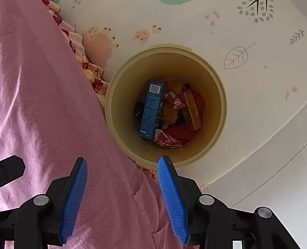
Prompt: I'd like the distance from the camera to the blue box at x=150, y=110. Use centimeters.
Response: 63.3 centimeters.

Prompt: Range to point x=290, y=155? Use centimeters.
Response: 66.4 centimeters.

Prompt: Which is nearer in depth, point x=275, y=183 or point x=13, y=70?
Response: Point x=13, y=70.

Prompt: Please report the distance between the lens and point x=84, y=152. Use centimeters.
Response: 27.5 centimeters.

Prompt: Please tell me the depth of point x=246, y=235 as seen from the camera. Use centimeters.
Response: 7.3 centimeters.

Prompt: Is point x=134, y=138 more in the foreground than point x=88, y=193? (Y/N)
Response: N.

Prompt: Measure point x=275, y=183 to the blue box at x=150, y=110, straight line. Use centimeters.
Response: 57.1 centimeters.

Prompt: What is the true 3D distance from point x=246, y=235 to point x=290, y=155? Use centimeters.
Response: 78.2 centimeters.

